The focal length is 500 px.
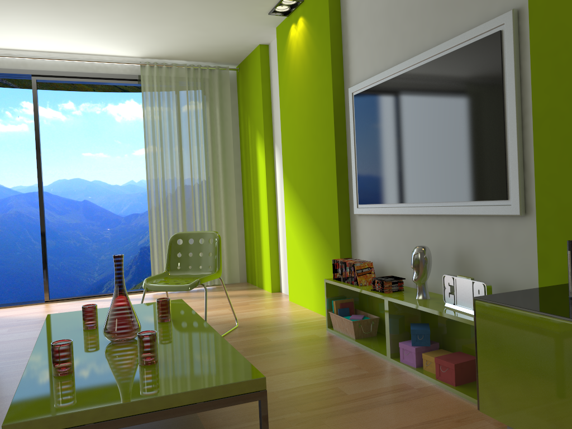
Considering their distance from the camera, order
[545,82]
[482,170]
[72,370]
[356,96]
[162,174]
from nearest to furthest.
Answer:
[72,370] < [545,82] < [482,170] < [356,96] < [162,174]

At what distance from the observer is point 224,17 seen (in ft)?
14.6

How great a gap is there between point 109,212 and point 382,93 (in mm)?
9384

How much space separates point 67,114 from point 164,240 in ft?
22.8

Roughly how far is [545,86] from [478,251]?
90 centimetres

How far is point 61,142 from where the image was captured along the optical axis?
433 inches

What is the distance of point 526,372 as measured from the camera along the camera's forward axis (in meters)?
1.55

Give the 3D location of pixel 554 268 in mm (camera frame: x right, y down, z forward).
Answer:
(1101, 223, 2028)

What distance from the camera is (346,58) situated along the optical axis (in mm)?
3732

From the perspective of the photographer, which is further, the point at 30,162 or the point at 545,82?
the point at 30,162

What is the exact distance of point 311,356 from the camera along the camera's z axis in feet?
9.97

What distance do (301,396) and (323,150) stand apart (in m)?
2.09

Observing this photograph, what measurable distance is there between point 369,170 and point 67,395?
2.41m

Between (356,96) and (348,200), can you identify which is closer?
(356,96)

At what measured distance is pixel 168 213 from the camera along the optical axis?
565cm

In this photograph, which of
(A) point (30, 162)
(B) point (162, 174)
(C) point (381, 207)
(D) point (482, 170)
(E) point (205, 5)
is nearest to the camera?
(D) point (482, 170)

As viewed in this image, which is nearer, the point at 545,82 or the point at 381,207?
the point at 545,82

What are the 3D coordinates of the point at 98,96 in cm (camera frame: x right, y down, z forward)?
(-426, -267, 1126)

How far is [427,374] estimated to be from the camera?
2.58 metres

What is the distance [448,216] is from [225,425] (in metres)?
1.60

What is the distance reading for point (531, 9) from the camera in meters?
2.07

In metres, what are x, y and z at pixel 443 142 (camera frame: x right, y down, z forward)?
(0.87, -0.40, 2.72)

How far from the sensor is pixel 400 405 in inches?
88.9
